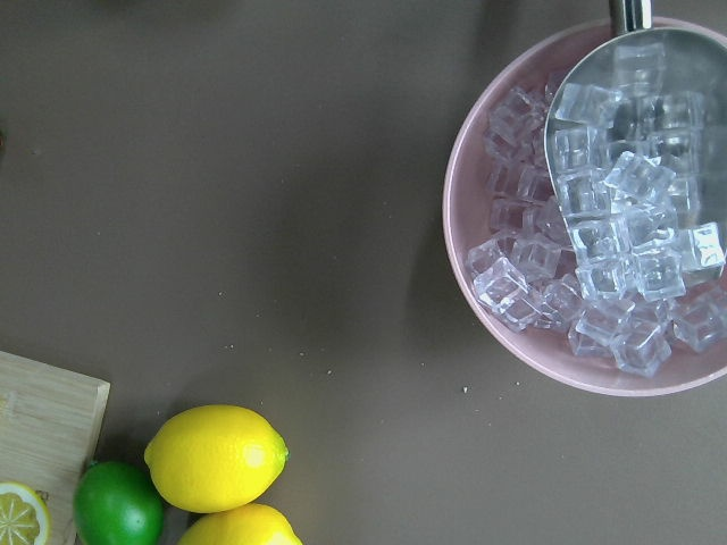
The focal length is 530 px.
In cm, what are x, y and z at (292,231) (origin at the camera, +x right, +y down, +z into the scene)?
(-5.3, -2.9, 38.1)

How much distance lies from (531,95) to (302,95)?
0.529ft

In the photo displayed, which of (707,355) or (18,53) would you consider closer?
(707,355)

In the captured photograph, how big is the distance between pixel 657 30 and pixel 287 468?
0.35 meters

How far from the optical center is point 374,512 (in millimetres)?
383

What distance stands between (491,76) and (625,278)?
6.88 inches

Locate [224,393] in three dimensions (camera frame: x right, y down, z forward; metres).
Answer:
(-0.103, 0.090, 0.386)

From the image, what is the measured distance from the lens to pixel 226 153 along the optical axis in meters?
0.38

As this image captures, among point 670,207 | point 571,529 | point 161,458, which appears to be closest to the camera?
point 670,207

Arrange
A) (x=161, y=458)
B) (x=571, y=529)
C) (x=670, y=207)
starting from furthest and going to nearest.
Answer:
(x=571, y=529), (x=161, y=458), (x=670, y=207)

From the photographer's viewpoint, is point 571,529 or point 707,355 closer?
point 707,355

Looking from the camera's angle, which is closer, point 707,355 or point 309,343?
point 707,355

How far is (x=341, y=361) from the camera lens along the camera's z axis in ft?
1.25

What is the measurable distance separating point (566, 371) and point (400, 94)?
0.22 meters

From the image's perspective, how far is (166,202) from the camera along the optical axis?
0.39 metres

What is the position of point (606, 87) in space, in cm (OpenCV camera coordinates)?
(12.9, -9.8, 28.0)

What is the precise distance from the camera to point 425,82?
14.77 inches

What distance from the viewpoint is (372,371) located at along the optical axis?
0.38 metres

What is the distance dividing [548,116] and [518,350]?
0.415 feet

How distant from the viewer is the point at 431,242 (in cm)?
37.7

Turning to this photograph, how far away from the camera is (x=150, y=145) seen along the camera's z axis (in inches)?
15.13

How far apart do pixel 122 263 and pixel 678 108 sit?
372 mm

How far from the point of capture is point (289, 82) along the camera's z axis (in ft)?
1.24
